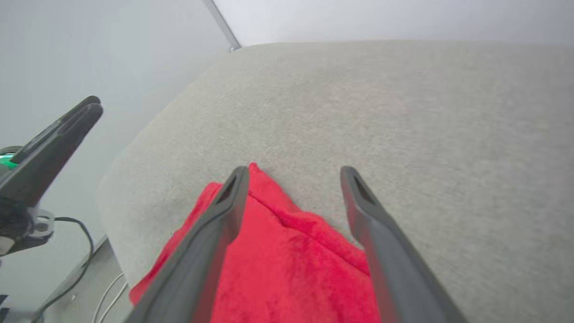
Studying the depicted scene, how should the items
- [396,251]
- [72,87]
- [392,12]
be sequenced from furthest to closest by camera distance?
[72,87], [392,12], [396,251]

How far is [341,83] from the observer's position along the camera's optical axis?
12.32 inches

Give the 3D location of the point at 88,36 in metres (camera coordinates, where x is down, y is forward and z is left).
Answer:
(-0.354, 0.635, 0.562)

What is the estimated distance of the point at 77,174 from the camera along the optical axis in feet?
2.322

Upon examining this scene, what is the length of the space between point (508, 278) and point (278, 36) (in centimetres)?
82.1

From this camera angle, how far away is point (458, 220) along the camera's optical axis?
0.532ft

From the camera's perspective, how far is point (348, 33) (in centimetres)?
58.0

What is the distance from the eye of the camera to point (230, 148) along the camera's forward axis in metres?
0.324

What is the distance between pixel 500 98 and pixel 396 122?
9.5 cm

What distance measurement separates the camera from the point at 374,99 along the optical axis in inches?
10.66

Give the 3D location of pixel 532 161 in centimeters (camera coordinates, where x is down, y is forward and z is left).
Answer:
(0.0, 16.4, -18.6)

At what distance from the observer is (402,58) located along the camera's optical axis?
0.305 m

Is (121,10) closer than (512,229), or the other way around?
(512,229)

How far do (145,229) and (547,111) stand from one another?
17.89 inches

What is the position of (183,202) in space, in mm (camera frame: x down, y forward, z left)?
(53, 305, 136)

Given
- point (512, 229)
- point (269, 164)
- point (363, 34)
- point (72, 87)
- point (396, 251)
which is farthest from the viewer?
point (72, 87)

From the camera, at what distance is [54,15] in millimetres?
574

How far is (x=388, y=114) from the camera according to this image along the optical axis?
9.72 inches

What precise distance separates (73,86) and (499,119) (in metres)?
0.934

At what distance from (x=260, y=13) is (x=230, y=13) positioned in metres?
0.180

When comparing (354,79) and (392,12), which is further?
(392,12)

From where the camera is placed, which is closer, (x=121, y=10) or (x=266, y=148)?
(x=266, y=148)

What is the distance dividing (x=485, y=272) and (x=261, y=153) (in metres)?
0.235
